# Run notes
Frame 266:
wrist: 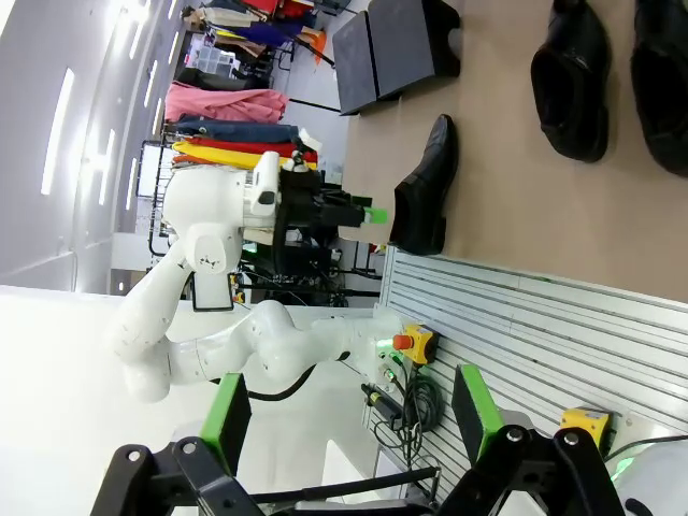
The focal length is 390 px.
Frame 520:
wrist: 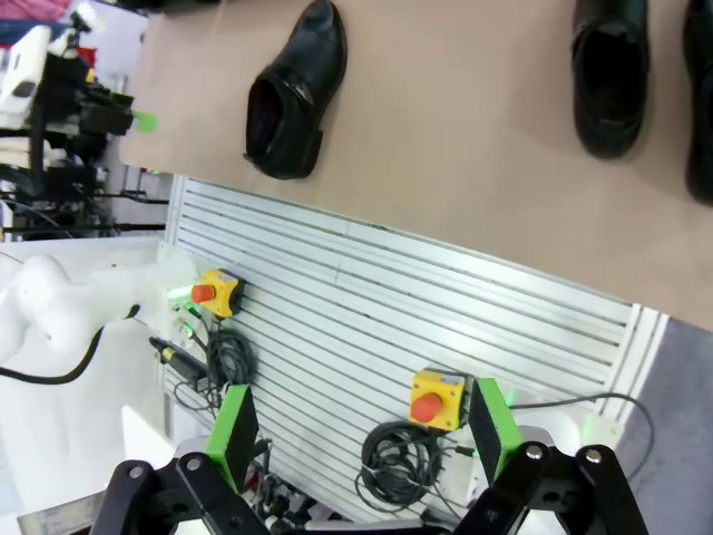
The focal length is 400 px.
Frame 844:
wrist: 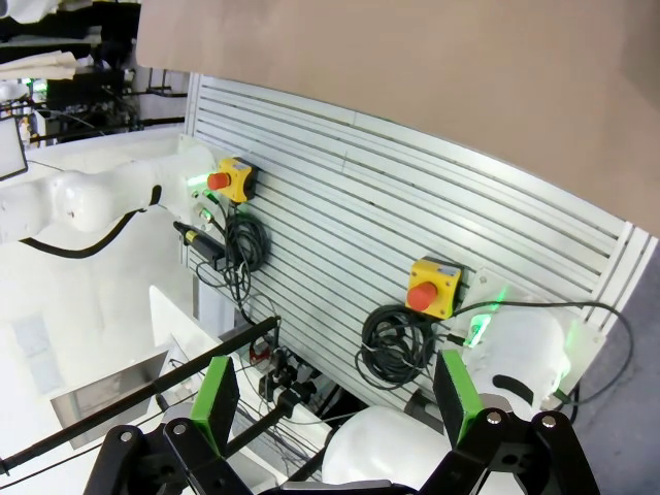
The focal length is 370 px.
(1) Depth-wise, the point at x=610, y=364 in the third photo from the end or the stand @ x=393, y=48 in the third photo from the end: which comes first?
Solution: point at x=610, y=364 in the third photo from the end
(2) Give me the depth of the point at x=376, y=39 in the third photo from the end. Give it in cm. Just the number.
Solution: 80.1
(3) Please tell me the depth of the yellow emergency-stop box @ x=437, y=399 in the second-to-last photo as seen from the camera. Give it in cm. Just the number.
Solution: 55.5
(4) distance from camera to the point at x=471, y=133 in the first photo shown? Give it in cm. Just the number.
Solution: 65.8
